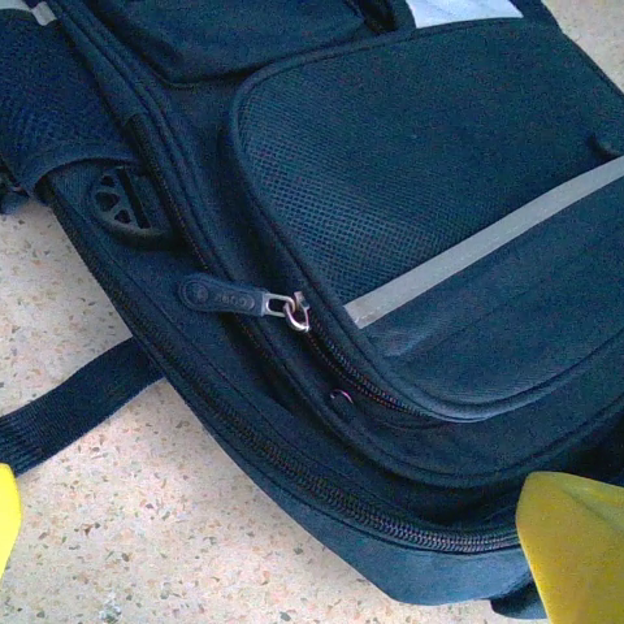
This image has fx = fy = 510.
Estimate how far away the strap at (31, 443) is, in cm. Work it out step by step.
Physical span ≈ 2.4 cm
Edge pixels: (14, 411), (42, 462)
Span in the image = sqrt((42 - 14)^2 + (462 - 411)^2) = 58 px
Distance from the camera = focal length * physical span / span in the image = 510 * 2.4 / 58 = 21.1 cm
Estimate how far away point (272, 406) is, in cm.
16.9
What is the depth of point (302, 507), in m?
0.165
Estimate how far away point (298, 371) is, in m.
0.173
